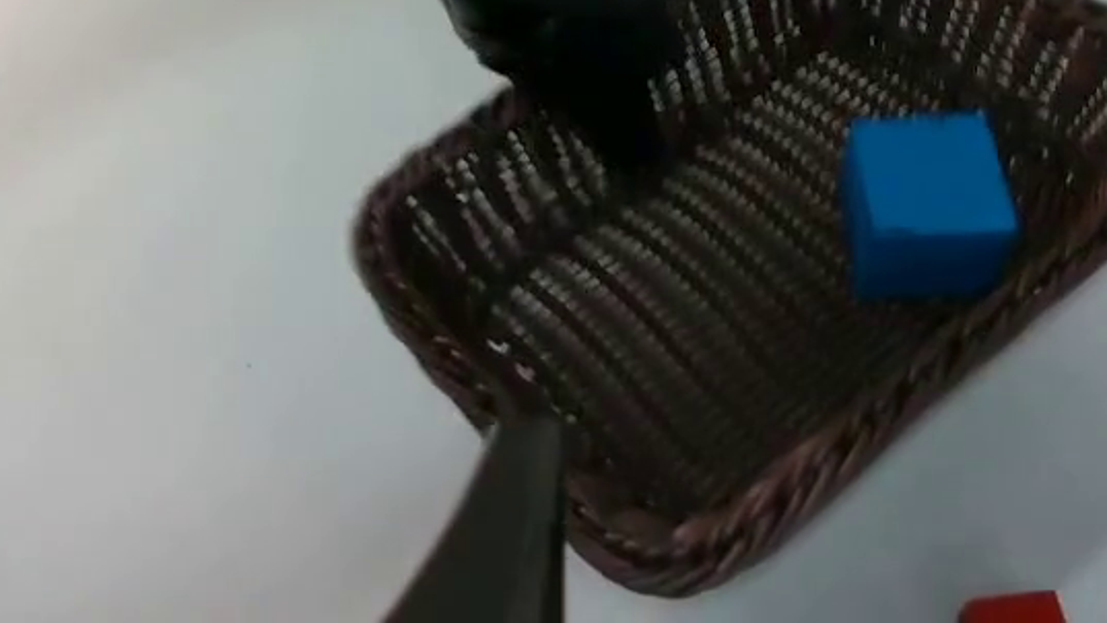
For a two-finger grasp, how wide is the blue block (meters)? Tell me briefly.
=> It measures about 0.064 meters.
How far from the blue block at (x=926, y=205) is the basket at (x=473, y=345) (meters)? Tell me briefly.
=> 0.183 meters
